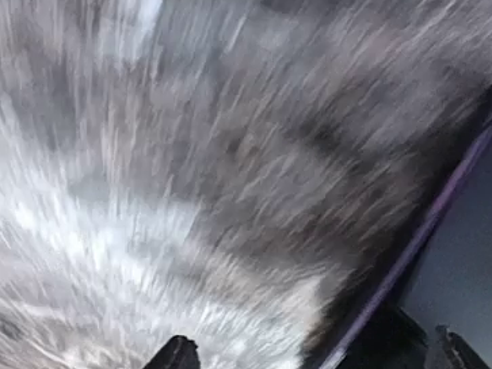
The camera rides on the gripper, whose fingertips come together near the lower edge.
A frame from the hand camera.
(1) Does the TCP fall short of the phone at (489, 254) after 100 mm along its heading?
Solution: No.
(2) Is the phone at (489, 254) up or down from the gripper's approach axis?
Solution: down
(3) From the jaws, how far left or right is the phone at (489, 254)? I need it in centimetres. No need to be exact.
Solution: right: 7
